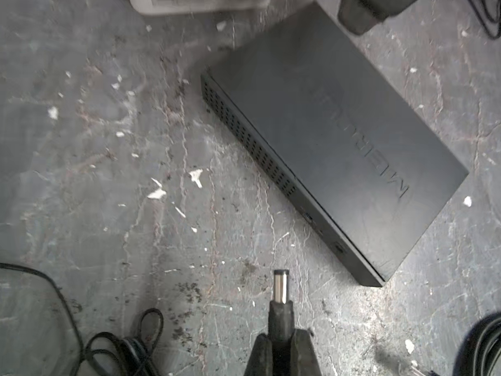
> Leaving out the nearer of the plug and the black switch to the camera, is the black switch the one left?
Yes
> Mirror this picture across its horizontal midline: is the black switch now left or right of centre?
Right
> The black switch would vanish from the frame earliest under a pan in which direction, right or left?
Left
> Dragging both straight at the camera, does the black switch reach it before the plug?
No
